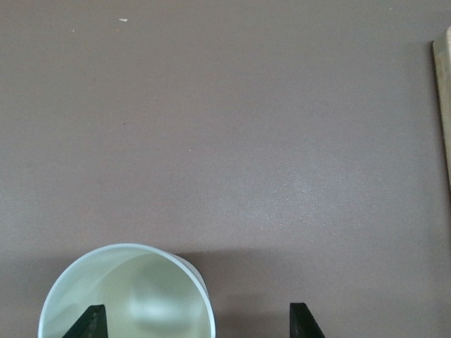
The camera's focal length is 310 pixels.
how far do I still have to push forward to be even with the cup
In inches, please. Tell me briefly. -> Something like 1.8 inches.
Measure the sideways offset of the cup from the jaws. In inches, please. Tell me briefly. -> 1.3 inches to the left or so.
